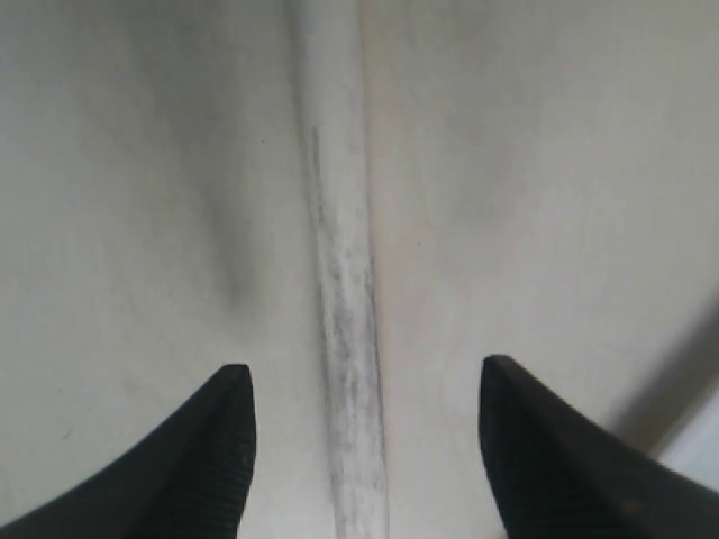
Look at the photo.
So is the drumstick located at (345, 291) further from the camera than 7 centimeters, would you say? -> Yes.
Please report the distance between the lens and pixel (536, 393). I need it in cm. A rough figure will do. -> 10 centimeters.
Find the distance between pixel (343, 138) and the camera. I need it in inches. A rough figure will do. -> 5 inches.
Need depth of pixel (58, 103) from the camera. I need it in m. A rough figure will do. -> 0.12 meters.
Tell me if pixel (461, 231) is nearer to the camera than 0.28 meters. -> Yes.
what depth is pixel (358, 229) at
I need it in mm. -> 132 millimeters.
